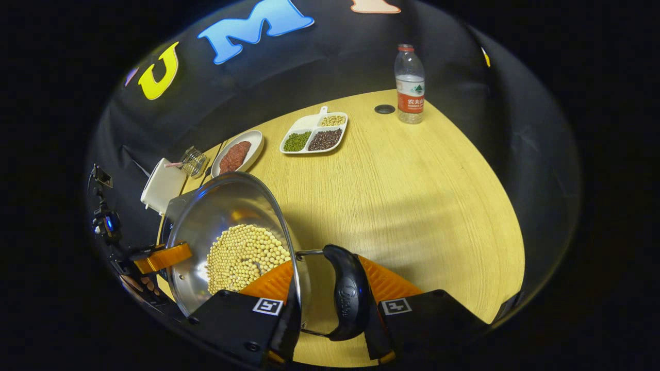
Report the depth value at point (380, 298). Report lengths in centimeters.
~6.9 cm
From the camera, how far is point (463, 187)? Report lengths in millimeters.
~206 mm
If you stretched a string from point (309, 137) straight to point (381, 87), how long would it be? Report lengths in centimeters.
~35.2 cm
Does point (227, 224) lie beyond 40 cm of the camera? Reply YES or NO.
NO
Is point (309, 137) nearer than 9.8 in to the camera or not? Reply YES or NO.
NO
